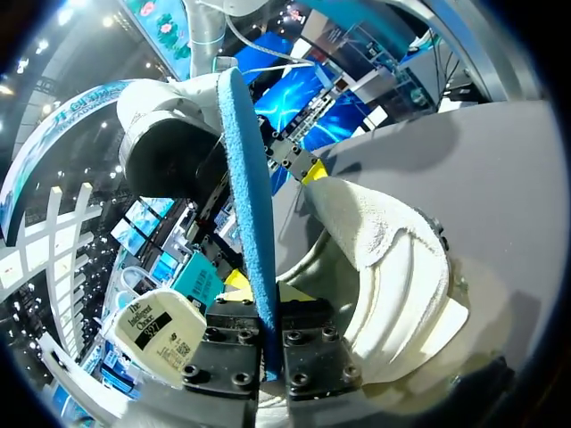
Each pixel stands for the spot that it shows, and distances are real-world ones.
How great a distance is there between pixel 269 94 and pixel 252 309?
2561 millimetres

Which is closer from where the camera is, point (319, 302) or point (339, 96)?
point (319, 302)

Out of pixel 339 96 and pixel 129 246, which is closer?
pixel 339 96

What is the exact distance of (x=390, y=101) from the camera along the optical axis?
202.5cm

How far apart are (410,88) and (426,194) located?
7.281ft

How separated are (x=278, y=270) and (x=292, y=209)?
8.44 inches

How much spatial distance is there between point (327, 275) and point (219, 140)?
0.442 feet

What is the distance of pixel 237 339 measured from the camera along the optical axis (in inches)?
2.39

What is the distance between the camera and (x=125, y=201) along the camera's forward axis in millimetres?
5115

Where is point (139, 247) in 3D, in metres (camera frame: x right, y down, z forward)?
(-4.712, 1.154, 5.041)

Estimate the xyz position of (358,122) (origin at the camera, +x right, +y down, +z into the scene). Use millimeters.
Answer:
(1069, -1227, 2186)

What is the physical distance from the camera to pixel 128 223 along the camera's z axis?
5039 mm

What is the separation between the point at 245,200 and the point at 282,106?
98.69 inches

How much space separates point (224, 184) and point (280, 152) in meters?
0.060

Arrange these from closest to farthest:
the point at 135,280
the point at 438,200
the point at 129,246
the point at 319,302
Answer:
the point at 319,302 < the point at 438,200 < the point at 135,280 < the point at 129,246

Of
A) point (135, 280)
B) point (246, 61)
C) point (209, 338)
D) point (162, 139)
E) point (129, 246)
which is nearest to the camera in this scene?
point (209, 338)

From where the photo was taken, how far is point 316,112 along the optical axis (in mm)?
2265

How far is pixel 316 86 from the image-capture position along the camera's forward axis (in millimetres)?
2044

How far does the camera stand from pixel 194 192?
0.161 m

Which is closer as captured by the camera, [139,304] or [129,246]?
[139,304]

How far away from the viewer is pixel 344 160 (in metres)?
0.435

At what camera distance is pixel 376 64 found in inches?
56.41

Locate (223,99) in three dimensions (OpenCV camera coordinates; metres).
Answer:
(-0.023, -0.046, 0.065)
